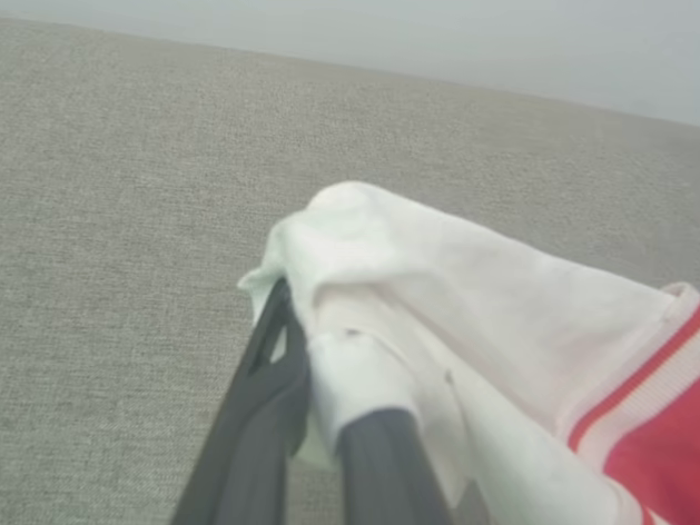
**Find the depth of point (x=100, y=518). Reply in plain English.**
Depth: 17.0 cm.

**How far away does point (x=396, y=447) sit from the point where this was shot? Reply in plain English.**
6.7 cm or so.

**please estimate depth for point (x=454, y=1)
Reply in plain English.**
Somewhere near 59.9 cm.

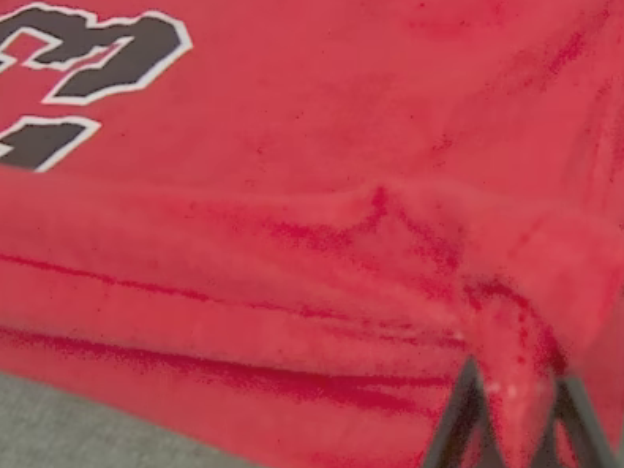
**Find the depth of point (x=266, y=366). Reply in plain English.**
Depth: 15.9 cm.

**How far away does point (x=604, y=71) sit from the point where this was shot? Reply in plain English.**
19.6 cm or so.

**please estimate depth for point (x=32, y=267)
Reply in plain English.**
Somewhere near 18.9 cm.

